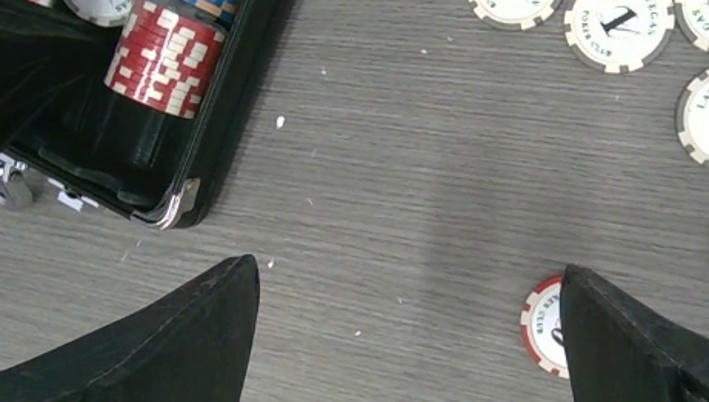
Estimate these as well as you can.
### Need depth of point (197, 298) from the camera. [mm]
~120 mm.

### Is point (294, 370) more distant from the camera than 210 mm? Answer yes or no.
Yes.

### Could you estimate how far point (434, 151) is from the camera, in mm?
~270 mm.

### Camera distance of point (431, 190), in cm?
~27.0 cm.

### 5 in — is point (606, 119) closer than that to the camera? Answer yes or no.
No.

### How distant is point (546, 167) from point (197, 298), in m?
~0.170 m.

